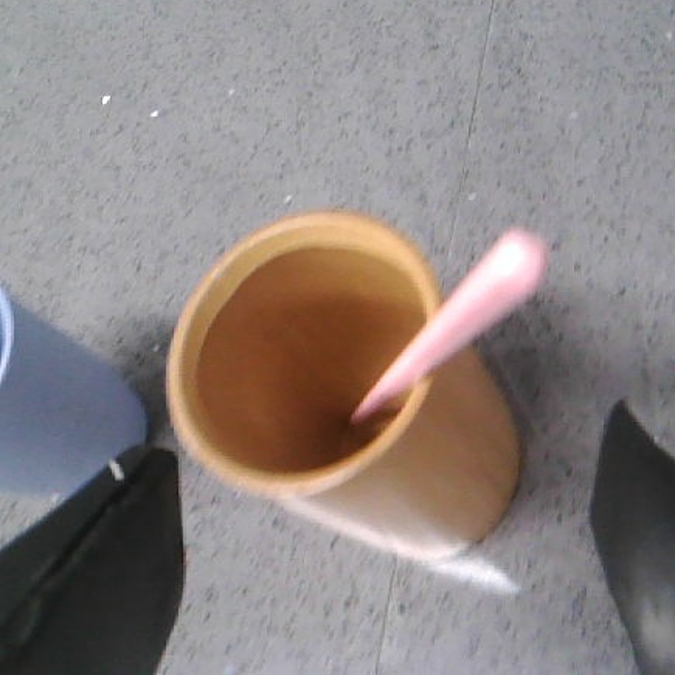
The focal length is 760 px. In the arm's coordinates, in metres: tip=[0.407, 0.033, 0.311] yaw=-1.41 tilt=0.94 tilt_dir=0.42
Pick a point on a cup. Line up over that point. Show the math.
Cup: pixel (298, 318)
Going straight down, the gripper lands at: (577, 632)
Offset right in the image ≈ -0.066 m
Offset up in the image ≈ 0.093 m
Image right, in the arm's axes = (cos(yaw), sin(yaw)) = (cos(-1.41), sin(-1.41)) = (0.160, -0.987)
Image up, in the arm's axes = (-sin(yaw), cos(yaw)) = (0.987, 0.160)
Move = offset right · image right + offset up · image up = -0.066 · (0.160, -0.987) + 0.093 · (0.987, 0.160) = (0.081, 0.080) m
New position = tip + move = (0.407, 0.033) + (0.081, 0.080) = (0.488, 0.113) m
Length of the move = √(0.081² + 0.080²) = 0.114 m
Lined up to begin with (within 0.02 m)? 0.114 ≥ 0.02, so no
